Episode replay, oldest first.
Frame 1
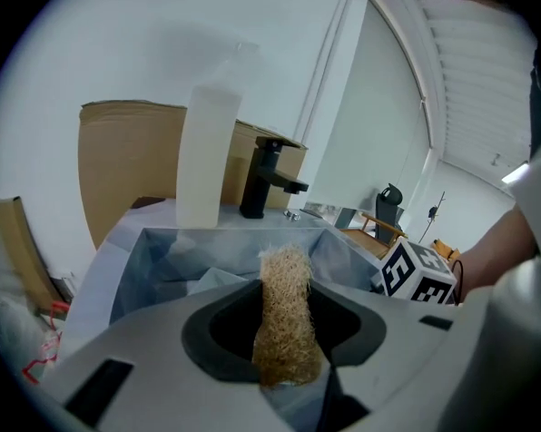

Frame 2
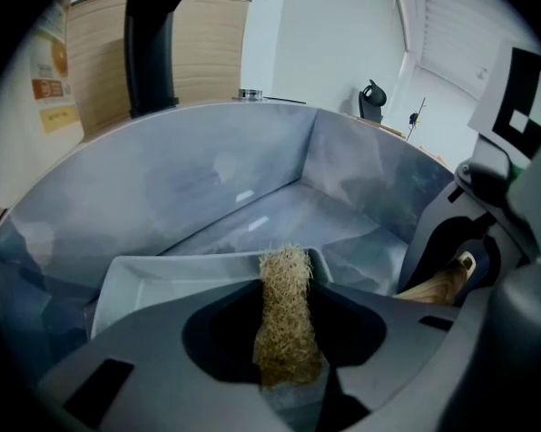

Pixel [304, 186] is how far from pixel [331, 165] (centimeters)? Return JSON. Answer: {"answer_cm": 6.4}
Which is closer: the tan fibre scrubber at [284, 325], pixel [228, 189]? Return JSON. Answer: {"answer": "tan fibre scrubber at [284, 325]"}
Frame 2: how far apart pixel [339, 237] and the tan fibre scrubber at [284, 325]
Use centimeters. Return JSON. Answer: {"answer_cm": 13.0}
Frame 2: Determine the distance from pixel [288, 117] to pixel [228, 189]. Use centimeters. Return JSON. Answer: {"answer_cm": 11.5}
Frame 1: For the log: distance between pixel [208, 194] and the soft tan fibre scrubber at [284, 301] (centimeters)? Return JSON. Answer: {"answer_cm": 17.9}
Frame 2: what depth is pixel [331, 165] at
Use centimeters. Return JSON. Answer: {"answer_cm": 20.4}
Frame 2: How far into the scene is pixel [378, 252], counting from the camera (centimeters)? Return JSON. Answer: {"answer_cm": 15.0}
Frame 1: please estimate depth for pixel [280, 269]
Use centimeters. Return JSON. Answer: {"answer_cm": 9.8}
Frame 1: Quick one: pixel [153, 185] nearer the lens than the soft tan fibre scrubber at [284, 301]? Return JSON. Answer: {"answer": false}
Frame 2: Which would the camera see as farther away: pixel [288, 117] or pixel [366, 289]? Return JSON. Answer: {"answer": "pixel [288, 117]"}
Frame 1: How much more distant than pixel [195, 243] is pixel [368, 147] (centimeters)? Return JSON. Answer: {"answer_cm": 59.0}
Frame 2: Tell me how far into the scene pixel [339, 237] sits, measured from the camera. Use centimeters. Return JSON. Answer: {"answer_cm": 16.8}
